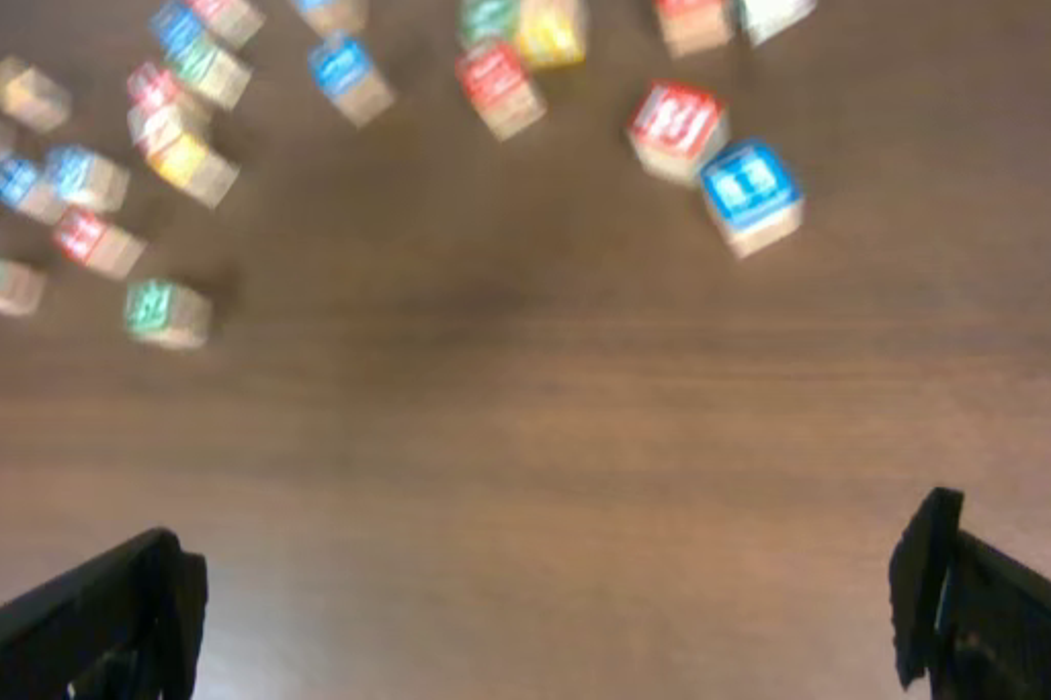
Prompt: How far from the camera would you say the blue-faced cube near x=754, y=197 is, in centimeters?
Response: The camera is 28.6 centimeters from the blue-faced cube near x=754, y=197.

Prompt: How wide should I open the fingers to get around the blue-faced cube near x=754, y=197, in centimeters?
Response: 3.5 centimeters, roughly.

